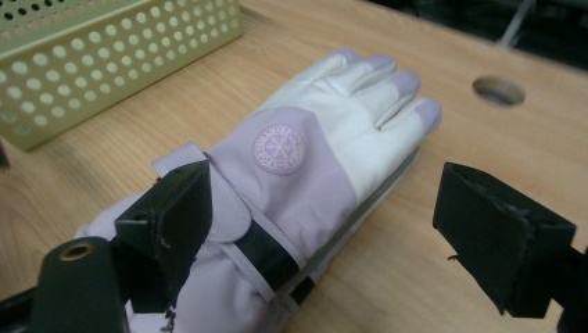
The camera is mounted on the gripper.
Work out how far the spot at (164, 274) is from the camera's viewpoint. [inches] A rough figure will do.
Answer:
3 in.
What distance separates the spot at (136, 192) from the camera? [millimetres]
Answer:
That's 243 mm.
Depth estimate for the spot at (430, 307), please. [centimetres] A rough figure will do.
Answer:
Looks like 18 cm.
